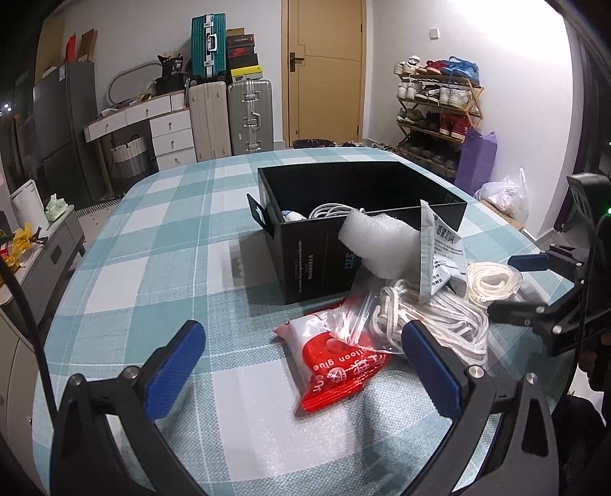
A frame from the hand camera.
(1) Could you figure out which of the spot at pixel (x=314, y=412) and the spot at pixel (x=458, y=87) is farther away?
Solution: The spot at pixel (x=458, y=87) lies farther out.
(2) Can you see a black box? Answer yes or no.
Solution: yes
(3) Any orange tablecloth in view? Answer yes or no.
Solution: no
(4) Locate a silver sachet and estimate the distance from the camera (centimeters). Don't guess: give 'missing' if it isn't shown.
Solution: (x=438, y=256), 15.6cm
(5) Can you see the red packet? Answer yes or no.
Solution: yes
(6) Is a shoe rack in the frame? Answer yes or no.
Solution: yes
